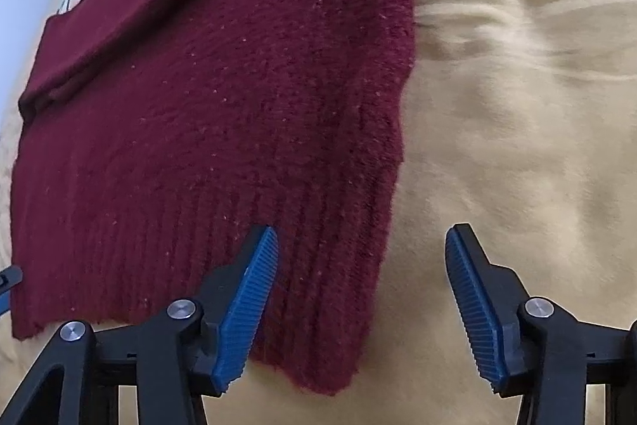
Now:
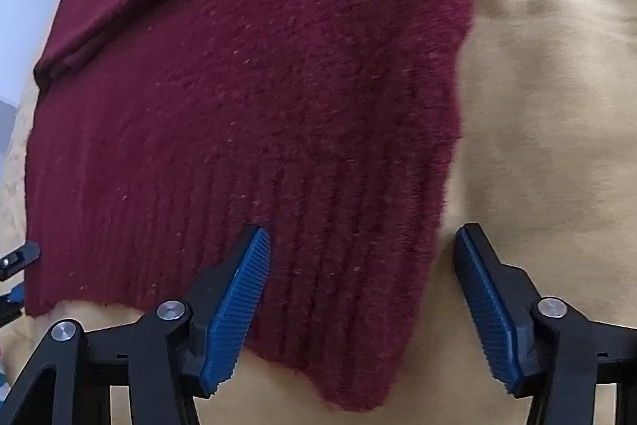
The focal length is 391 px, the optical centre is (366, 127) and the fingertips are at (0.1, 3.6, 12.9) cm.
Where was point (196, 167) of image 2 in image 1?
[182, 193]
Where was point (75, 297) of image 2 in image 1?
[66, 316]
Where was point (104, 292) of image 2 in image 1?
[97, 309]
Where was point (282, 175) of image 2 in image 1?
[258, 198]
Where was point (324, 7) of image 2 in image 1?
[291, 53]
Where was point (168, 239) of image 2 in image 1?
[157, 258]
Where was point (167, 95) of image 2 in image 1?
[151, 129]
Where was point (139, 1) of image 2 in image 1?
[122, 40]
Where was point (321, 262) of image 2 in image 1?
[291, 269]
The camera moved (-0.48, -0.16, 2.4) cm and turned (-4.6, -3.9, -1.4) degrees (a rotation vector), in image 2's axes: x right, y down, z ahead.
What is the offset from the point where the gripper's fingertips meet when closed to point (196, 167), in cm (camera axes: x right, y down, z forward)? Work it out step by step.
Same point in image 1: (182, 193)
Lens distortion: too large to triangulate
Depth by eye ≈ 16.4 cm
Right of the camera ≈ -7.7 cm
Down from the camera ≈ 1.8 cm
From the fingertips = (right, down, depth) − fingertips = (-7.7, 1.8, 16.4) − (0.1, 3.6, 12.9) = (-7.8, -1.8, 3.5) cm
Would the fingertips close on that exact spot? no
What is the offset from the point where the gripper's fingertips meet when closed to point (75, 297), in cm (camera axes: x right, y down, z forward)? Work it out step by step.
Same point in image 1: (66, 316)
Lens distortion: too large to triangulate
Depth by eye ≈ 19.9 cm
Right of the camera ≈ -20.5 cm
Down from the camera ≈ 12.0 cm
From the fingertips = (right, down, depth) − fingertips = (-20.5, 12.0, 19.9) − (0.1, 3.6, 12.9) = (-20.6, 8.4, 7.0) cm
Would the fingertips close on that exact spot? no
